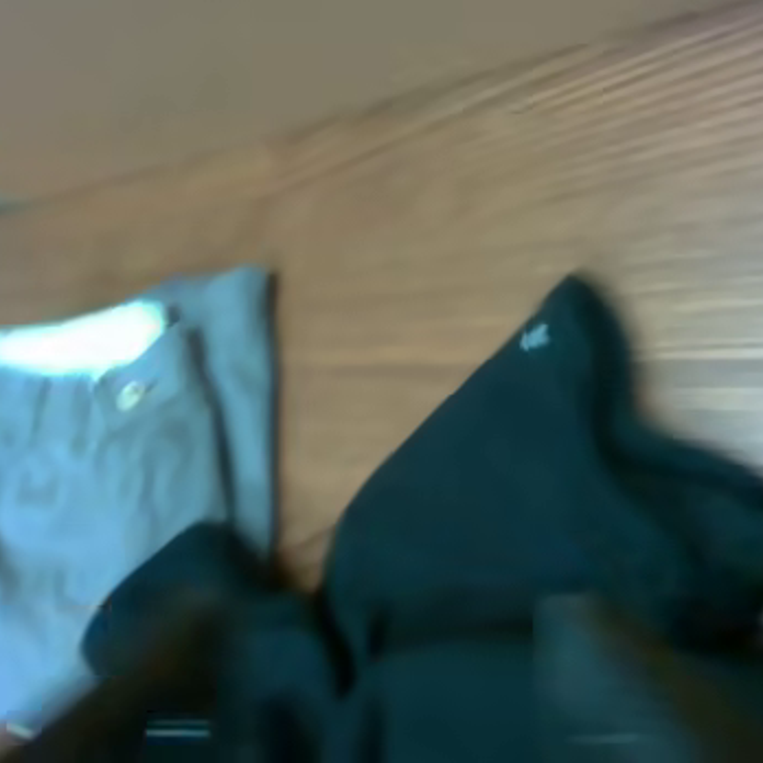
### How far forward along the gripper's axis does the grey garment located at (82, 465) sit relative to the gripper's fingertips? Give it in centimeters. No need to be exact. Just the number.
31

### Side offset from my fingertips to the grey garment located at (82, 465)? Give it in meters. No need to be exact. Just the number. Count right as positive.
-0.19

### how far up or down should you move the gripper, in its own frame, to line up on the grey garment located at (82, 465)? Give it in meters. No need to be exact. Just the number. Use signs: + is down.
0.17

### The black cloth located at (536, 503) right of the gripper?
yep

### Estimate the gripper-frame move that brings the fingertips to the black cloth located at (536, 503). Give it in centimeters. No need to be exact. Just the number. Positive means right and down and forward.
(6, 11, 18)

